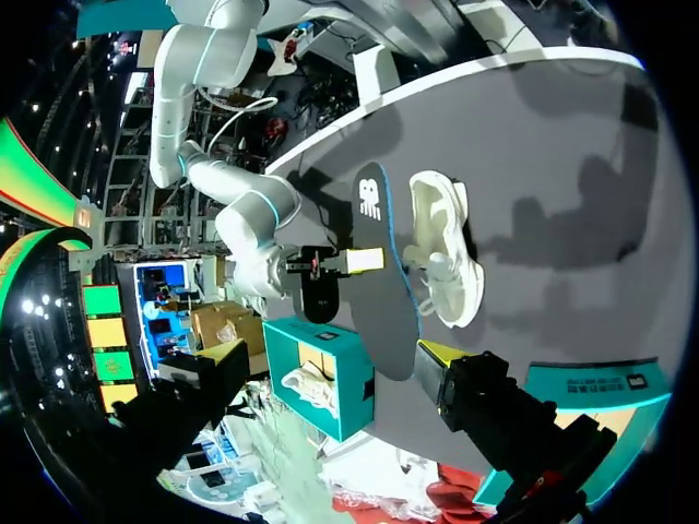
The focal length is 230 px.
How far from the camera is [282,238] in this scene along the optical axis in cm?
88.5

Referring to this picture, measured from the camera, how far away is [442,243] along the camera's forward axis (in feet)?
1.438

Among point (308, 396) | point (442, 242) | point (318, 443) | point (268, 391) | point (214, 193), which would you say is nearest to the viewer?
point (442, 242)

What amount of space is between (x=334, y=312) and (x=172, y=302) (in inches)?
228.12

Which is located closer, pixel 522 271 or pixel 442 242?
pixel 522 271

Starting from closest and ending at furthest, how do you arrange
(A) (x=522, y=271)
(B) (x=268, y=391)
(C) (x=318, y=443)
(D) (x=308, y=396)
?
(A) (x=522, y=271), (D) (x=308, y=396), (C) (x=318, y=443), (B) (x=268, y=391)

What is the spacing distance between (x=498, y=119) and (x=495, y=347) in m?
0.454

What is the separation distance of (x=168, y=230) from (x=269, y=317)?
5.367 ft

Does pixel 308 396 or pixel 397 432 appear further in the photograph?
pixel 308 396

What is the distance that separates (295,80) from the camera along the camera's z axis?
2.020 m

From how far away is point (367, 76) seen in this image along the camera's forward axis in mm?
790

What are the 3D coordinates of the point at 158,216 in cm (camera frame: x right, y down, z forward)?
(-167.6, -40.9, 160.5)

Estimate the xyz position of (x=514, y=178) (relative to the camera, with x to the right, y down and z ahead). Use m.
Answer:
(0.319, -0.152, 0.317)

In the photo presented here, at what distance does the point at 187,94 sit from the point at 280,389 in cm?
92.4

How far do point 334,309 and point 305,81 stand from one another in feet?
8.367

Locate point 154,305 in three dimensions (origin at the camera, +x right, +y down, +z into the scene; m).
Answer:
(-4.909, 1.152, 4.519)

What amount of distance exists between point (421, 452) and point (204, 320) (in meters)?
2.881

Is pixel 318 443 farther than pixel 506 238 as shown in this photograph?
Yes

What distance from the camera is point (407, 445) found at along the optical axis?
0.491 meters

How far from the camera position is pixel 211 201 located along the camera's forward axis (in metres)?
1.994

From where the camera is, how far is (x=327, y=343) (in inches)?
21.69

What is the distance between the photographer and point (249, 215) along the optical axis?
395 mm

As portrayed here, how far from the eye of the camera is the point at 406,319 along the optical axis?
0.225 meters
